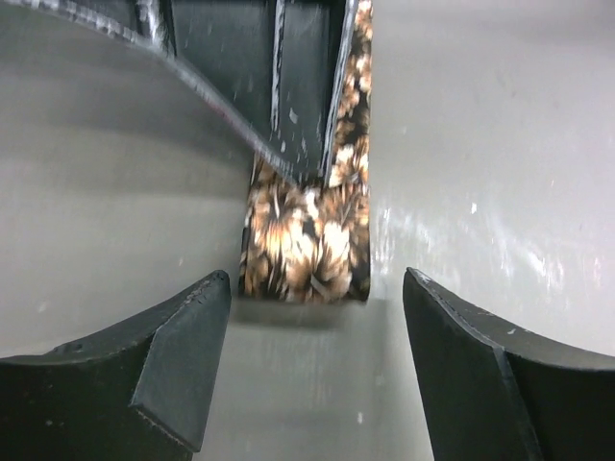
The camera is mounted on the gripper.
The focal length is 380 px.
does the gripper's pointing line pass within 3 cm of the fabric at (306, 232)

Yes.

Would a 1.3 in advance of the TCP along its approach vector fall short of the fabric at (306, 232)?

No.

